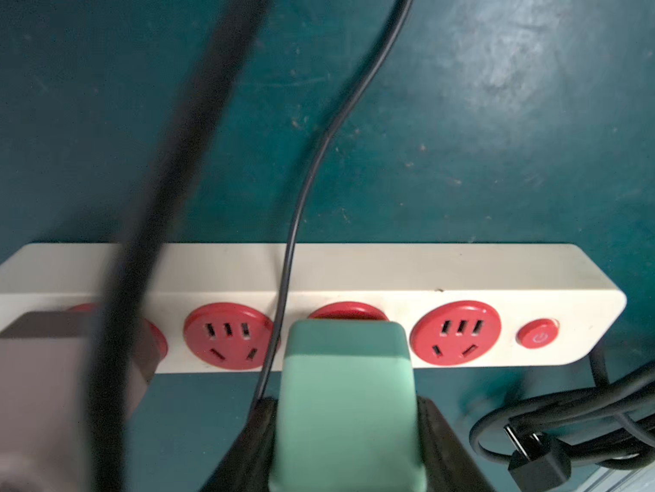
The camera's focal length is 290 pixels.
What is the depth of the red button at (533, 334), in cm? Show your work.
True size ~ 1.7 cm
Edges: (517, 340), (559, 326)
Size in pixels = sqrt((559 - 517)**2 + (340 - 326)**2) = 44 px
Distance = focal length * true size / size in pixels = 290 * 1.7 / 44 = 11.2 cm
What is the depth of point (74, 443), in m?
0.072
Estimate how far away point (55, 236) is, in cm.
11.4
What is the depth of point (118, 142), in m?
0.096
